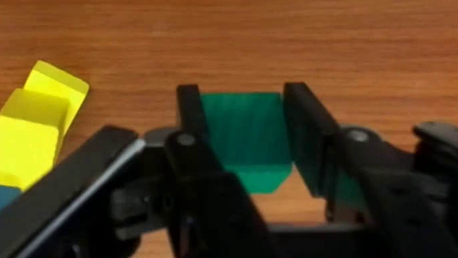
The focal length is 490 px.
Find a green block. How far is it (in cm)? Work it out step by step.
Location: (244, 114)
Endpoints: (240, 93), (256, 193)
Span in the image = sqrt((256 - 240)^2 + (193 - 93)^2) = 101 px
Physical span: about 3.6 cm
Distance from the camera = focal length * physical span / span in the image = 490 * 3.6 / 101 = 17.5 cm
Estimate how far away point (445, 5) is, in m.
0.23
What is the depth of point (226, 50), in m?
0.25
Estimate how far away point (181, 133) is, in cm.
12.8
